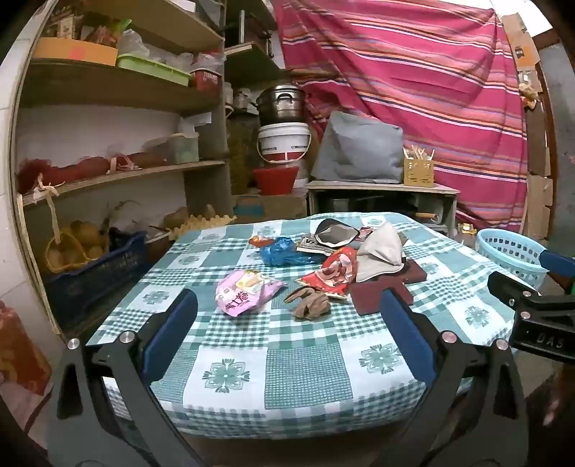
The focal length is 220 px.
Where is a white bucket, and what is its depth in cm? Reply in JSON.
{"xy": [282, 143], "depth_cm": 114.6}
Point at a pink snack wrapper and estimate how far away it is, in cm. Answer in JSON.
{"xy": [244, 289], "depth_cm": 30.2}
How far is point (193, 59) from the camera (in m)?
0.672
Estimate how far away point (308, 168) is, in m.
1.265
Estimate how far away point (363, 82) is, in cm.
109.4
